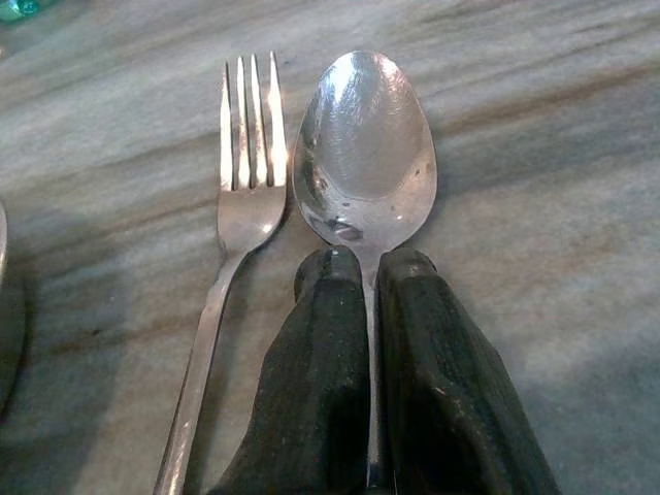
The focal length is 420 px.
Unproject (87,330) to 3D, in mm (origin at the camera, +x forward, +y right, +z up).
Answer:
(112, -64, -23)

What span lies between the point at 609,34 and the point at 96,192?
18.0 centimetres

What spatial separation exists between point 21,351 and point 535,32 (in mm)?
189

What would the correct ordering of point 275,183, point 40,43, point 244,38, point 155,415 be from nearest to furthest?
point 155,415, point 275,183, point 244,38, point 40,43

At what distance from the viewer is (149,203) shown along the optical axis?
13.6 cm

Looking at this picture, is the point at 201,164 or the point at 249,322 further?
the point at 201,164

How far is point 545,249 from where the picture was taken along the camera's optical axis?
0.321ft

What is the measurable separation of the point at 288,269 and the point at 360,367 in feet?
0.160

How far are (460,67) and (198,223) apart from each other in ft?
0.331

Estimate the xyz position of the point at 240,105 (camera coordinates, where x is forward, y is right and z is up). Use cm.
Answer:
(15.7, -3.3, 5.1)

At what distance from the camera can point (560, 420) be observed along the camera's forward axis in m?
0.076

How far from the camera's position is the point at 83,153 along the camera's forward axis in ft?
0.536

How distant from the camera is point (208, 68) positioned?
0.182m

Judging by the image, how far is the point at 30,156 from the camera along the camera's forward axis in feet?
0.562

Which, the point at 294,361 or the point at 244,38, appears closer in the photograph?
the point at 294,361

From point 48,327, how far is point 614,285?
0.141 m

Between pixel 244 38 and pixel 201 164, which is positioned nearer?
pixel 201 164

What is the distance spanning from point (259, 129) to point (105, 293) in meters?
0.071

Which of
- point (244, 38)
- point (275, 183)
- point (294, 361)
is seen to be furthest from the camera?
point (244, 38)

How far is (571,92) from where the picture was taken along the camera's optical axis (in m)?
0.126

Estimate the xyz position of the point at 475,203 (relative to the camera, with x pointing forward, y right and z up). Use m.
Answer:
(0.109, 0.038, 0.010)

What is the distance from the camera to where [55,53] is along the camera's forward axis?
0.763 feet

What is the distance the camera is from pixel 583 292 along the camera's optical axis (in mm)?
90
